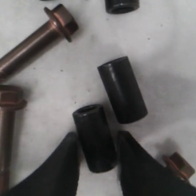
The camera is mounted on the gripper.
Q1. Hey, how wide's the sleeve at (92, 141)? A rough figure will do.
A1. Looks like 2 centimeters.

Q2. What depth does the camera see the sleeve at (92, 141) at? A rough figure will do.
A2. Approximately 10 centimeters.

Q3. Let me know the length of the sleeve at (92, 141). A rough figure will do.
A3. 4 centimeters or so.

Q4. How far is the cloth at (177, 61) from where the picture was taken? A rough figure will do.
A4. 12 centimeters from the camera.

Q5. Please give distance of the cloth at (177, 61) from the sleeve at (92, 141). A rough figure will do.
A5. About 7 centimeters apart.

